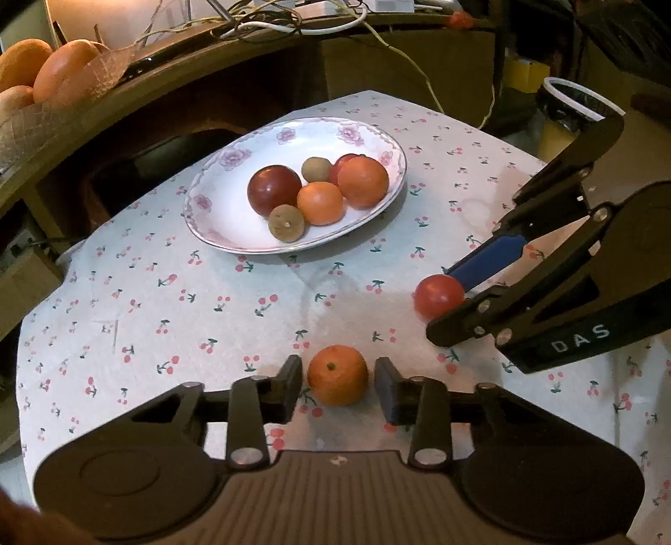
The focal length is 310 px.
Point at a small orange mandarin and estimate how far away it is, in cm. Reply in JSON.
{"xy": [337, 374], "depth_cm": 14.4}
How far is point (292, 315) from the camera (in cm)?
19.5
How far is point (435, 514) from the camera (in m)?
0.04
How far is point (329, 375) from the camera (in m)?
0.14
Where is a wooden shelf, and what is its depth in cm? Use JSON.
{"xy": [176, 71], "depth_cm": 23.0}
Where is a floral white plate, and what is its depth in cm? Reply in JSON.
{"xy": [218, 209], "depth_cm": 24.5}
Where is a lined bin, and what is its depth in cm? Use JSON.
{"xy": [575, 105], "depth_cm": 40.0}
